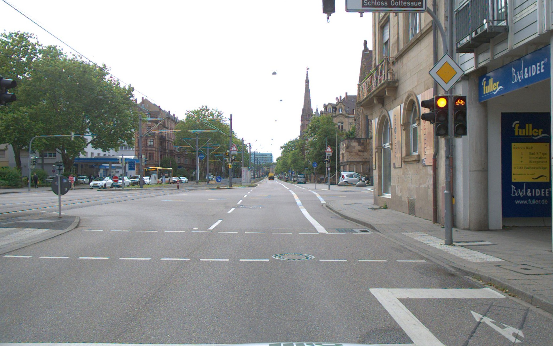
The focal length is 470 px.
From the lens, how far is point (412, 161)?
1599 centimetres

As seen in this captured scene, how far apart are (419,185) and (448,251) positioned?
6392mm

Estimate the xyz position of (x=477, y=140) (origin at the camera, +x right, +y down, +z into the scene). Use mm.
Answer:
(5129, -745, 12153)

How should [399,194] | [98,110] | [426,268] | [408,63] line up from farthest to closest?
[98,110] → [399,194] → [408,63] → [426,268]

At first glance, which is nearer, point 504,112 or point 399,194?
point 504,112

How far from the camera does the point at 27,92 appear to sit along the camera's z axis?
67388 mm

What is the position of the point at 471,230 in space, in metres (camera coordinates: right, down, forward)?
(4.90, 1.48, 11.99)

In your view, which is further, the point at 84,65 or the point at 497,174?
the point at 84,65

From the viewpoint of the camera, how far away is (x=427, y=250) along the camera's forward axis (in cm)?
926

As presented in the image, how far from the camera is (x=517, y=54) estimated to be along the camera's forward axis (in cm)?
1098

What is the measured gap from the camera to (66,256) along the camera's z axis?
8.15m

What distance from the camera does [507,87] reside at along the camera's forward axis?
10.7 meters

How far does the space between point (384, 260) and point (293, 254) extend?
5.63 ft

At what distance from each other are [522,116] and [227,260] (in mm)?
9001

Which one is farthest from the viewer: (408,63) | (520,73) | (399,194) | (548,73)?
(399,194)

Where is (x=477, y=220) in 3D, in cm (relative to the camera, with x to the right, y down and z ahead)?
(512, 125, 1213)

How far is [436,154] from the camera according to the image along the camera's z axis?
13.5 metres

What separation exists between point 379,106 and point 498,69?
9577mm

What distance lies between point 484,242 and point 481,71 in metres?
4.47

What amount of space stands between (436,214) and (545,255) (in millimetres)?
5176

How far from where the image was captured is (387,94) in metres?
18.0

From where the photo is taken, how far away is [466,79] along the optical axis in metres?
12.3

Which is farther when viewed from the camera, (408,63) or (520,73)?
(408,63)
